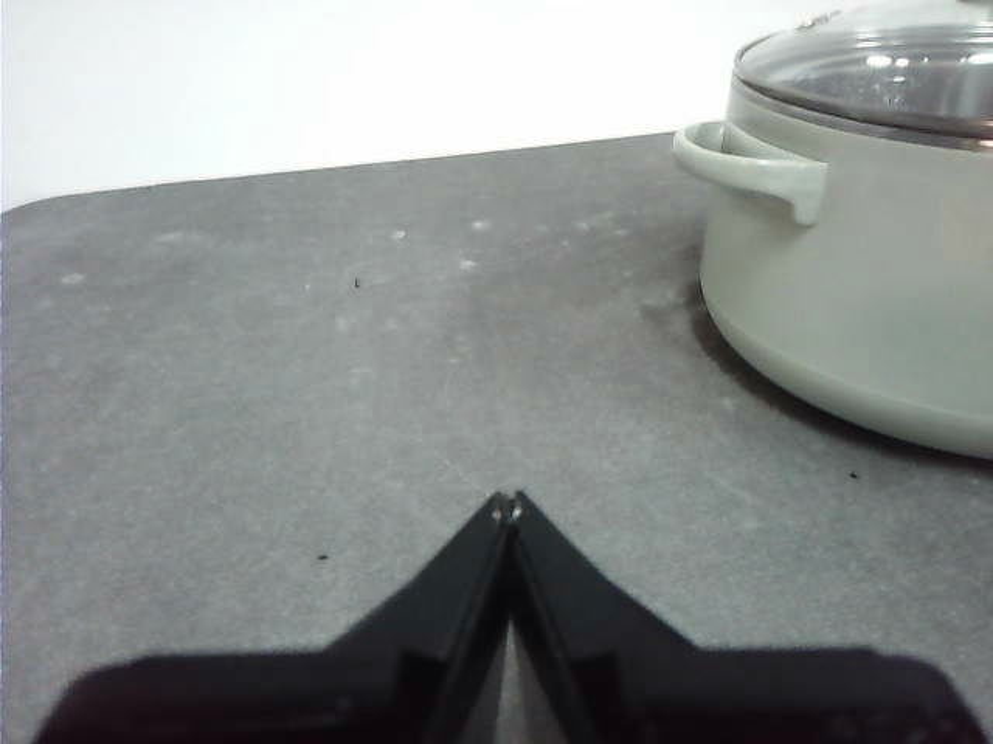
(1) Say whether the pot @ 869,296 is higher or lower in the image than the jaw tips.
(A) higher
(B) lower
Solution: A
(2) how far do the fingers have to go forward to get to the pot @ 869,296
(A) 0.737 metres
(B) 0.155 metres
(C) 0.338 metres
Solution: B
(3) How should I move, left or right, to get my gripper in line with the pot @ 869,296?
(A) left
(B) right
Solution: B
